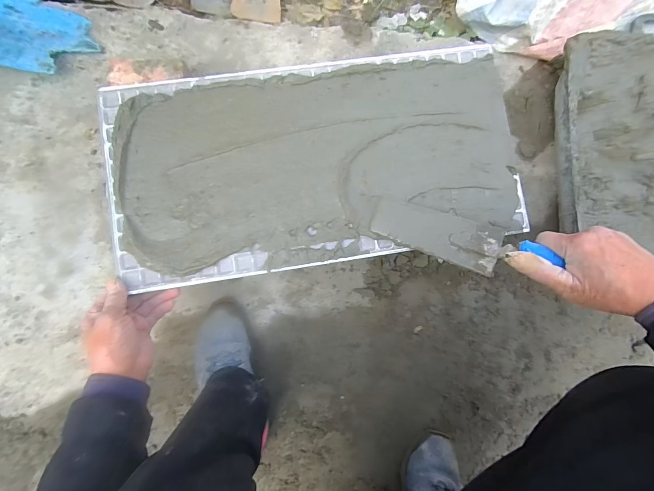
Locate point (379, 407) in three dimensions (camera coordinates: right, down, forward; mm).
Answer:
(96, 298, 582)

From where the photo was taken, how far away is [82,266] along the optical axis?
55.5 centimetres

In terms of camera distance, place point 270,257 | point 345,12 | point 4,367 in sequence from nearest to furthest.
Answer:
point 270,257 → point 4,367 → point 345,12

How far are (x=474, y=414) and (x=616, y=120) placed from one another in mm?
573

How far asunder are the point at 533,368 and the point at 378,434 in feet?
1.048

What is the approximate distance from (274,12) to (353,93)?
1.079 ft

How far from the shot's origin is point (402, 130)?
0.471m

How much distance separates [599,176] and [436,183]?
343 millimetres

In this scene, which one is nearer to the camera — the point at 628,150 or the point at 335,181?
the point at 335,181

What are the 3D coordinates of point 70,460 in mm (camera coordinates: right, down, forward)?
(-253, 212, 312)

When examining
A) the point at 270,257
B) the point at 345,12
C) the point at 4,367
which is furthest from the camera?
the point at 345,12

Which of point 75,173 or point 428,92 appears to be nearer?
point 428,92

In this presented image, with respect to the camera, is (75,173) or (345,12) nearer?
(75,173)

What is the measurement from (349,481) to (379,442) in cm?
9.6

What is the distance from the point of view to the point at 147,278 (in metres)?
0.440

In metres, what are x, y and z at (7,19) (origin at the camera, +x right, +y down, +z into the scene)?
(-0.558, -0.394, 0.552)

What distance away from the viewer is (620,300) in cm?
30.1

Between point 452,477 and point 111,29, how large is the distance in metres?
1.015

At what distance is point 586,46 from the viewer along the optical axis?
0.509 m

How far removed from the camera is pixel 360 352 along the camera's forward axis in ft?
1.922

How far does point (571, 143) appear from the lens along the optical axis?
51.2 cm

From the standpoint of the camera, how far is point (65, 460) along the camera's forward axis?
31.4cm

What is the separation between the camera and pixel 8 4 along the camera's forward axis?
1.837ft
